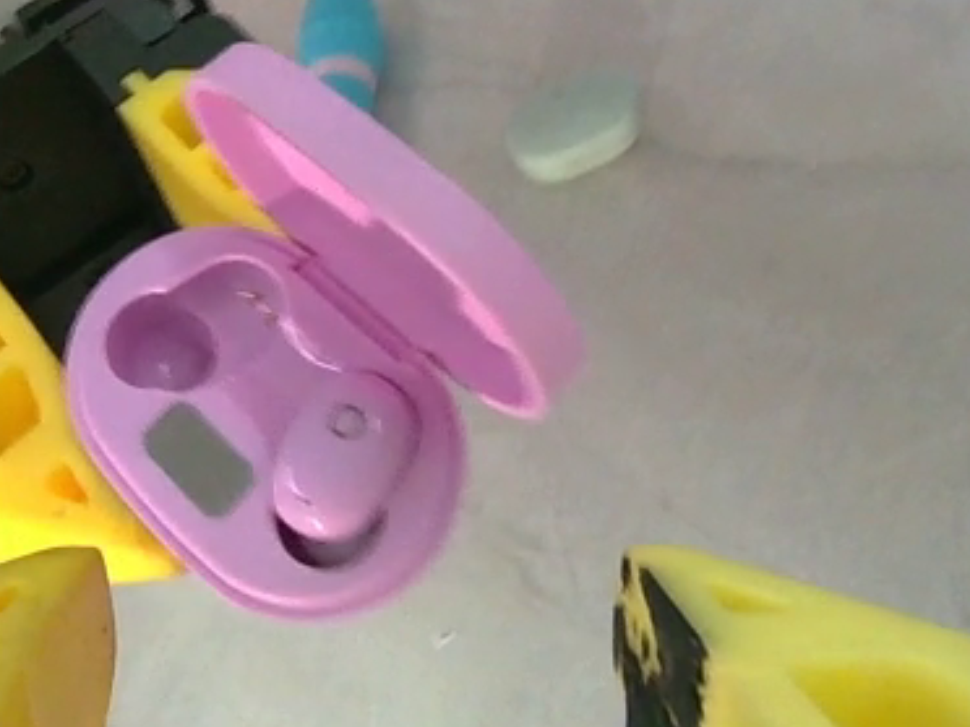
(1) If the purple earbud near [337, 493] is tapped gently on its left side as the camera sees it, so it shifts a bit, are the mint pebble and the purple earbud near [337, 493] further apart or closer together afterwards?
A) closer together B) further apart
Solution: A
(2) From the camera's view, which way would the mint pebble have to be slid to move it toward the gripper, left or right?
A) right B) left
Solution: B
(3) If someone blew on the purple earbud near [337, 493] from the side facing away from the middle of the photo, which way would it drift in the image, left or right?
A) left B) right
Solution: B
